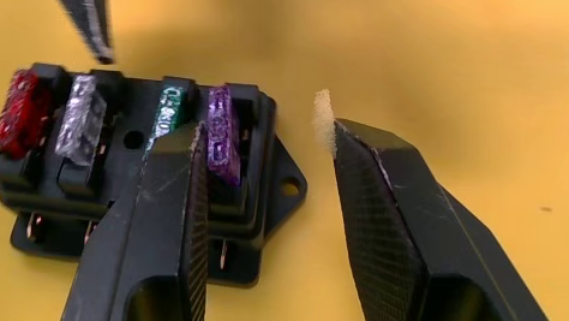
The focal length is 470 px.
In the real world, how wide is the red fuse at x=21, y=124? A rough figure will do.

0.01 meters.

